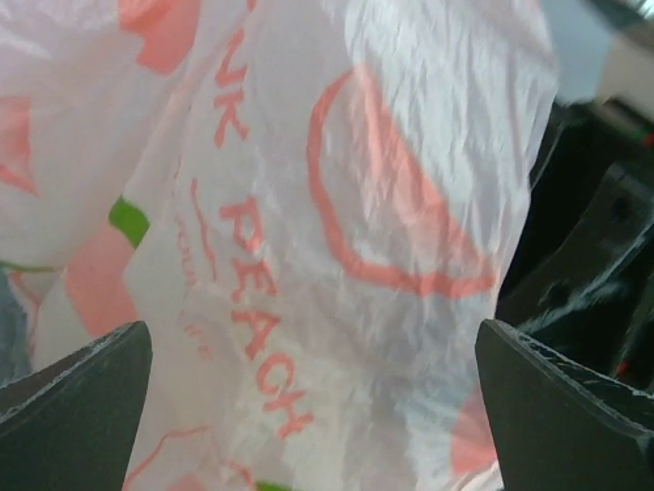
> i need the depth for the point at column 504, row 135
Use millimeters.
143 mm from the camera.
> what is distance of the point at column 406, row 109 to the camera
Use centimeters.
It's about 13.9 cm away.
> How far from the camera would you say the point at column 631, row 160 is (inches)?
6.8 in or so.
